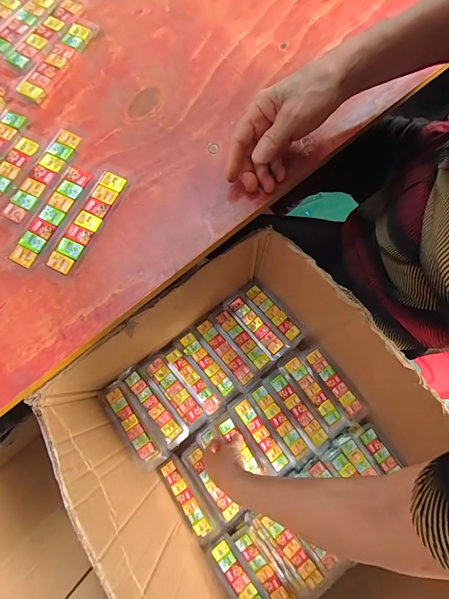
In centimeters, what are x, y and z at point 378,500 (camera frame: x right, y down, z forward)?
(12.8, 16.7, 24.6)

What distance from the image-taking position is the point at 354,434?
52.3 cm

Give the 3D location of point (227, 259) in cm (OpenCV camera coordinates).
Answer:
(0.4, -5.2, 39.3)

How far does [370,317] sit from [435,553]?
214mm

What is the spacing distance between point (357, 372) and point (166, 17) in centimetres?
59.9

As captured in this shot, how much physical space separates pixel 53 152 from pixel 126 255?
0.500 ft

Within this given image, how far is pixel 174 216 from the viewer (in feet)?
1.038

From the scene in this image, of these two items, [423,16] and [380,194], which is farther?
[380,194]

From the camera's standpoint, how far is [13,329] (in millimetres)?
292

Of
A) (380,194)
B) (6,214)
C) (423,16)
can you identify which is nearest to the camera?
(423,16)

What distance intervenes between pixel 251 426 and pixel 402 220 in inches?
15.05

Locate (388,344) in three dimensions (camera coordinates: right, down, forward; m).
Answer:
(0.187, 0.052, 0.337)

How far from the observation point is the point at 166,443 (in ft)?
1.609

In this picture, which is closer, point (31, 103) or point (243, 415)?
point (31, 103)

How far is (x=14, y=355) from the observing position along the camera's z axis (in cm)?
28.6

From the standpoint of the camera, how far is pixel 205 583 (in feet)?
1.427

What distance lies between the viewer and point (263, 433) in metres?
0.496

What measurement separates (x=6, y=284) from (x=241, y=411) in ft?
1.257

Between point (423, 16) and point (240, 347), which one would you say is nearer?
point (423, 16)

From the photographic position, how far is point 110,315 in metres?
0.292

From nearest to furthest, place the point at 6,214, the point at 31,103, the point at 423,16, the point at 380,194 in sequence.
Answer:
the point at 423,16 → the point at 6,214 → the point at 31,103 → the point at 380,194

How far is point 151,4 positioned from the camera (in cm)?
39.2

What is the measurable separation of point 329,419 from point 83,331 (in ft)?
1.331
